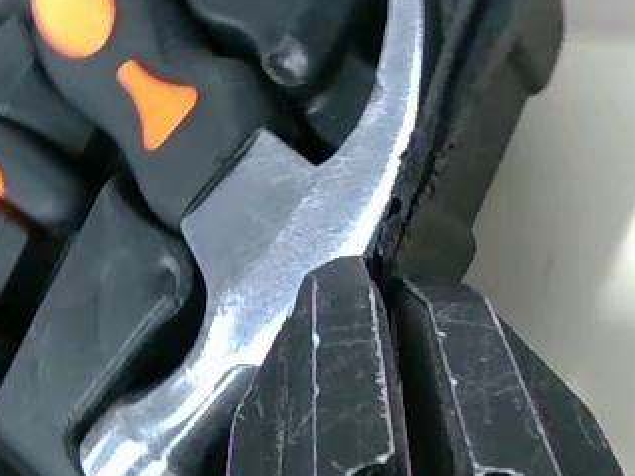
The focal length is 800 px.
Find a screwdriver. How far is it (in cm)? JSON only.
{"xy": [182, 107], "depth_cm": 13.3}
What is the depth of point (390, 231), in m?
0.104
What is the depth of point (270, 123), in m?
0.126
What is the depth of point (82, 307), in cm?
14.1
